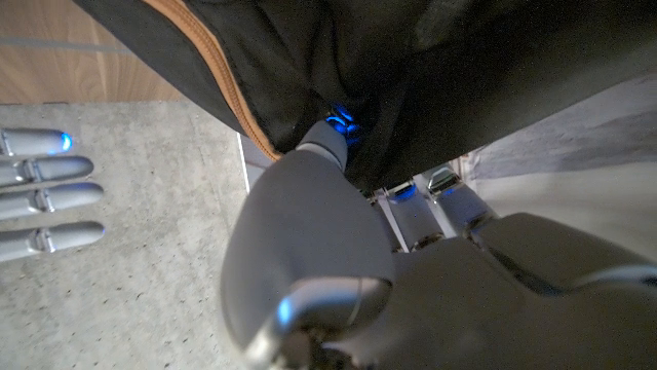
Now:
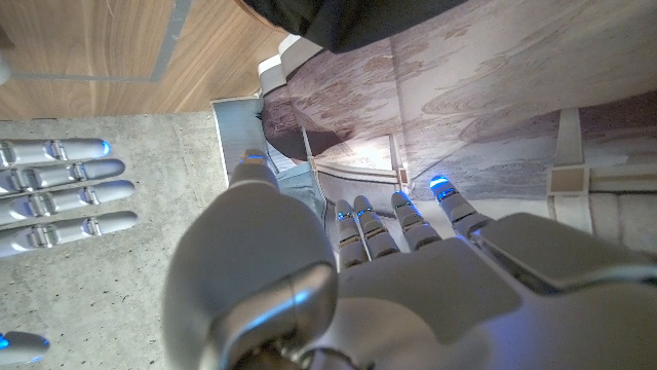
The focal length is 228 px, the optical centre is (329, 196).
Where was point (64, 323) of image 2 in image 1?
[75, 321]
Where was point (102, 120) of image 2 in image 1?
[115, 106]
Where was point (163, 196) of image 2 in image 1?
[179, 188]
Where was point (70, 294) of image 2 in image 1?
[82, 290]
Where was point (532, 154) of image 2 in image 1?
out of view
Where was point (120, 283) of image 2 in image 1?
[134, 279]
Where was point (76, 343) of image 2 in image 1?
[88, 343]
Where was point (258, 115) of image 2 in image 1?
hidden
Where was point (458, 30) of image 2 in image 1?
out of view
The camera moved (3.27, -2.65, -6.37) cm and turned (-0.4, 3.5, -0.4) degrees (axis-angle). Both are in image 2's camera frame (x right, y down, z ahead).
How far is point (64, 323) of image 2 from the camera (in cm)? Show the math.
Match in image 1: (75, 321)
Lens distortion: small, but non-square pixels can throw off triangulation
Estimated depth ≈ 50.3 cm
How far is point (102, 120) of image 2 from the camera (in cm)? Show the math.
Match in image 1: (115, 106)
Lens distortion: small, but non-square pixels can throw off triangulation
Estimated depth ≈ 55.8 cm
